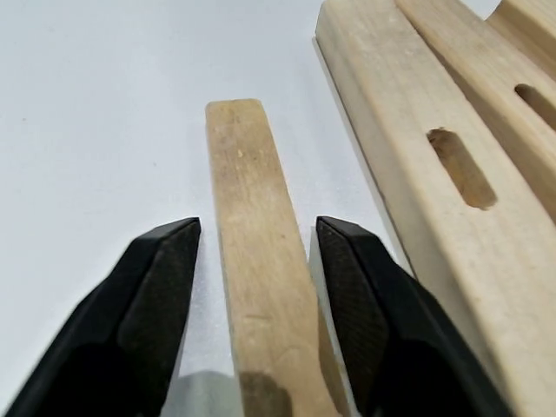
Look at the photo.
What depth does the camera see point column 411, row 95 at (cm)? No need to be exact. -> 10cm.
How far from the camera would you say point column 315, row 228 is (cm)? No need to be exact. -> 10cm, roughly.
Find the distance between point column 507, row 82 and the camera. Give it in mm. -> I'd say 109mm.
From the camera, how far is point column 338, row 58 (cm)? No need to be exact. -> 13cm, roughly.
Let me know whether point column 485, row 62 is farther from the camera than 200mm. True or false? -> false
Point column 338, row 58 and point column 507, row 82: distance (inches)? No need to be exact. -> My estimate is 3in.
